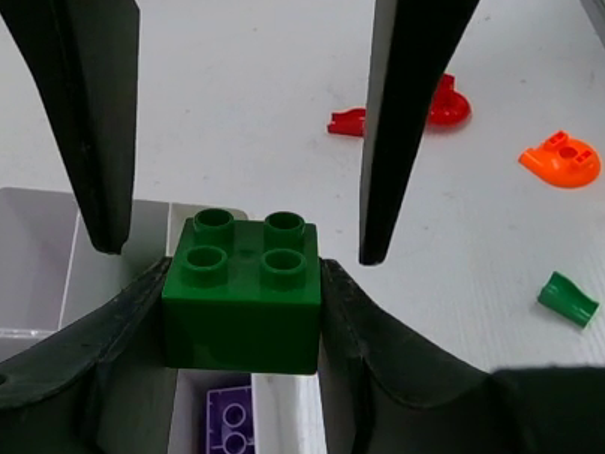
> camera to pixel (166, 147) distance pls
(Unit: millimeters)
It's about 526 millimeters away.
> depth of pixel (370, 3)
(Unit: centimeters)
59.5 centimeters, roughly.
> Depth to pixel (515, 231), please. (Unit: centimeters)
It's about 42.5 centimeters away.
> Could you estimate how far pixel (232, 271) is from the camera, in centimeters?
Depth: 12.0 centimeters.
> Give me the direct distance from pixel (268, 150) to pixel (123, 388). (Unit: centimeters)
About 42.7 centimeters apart.
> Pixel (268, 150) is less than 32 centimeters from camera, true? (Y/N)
N
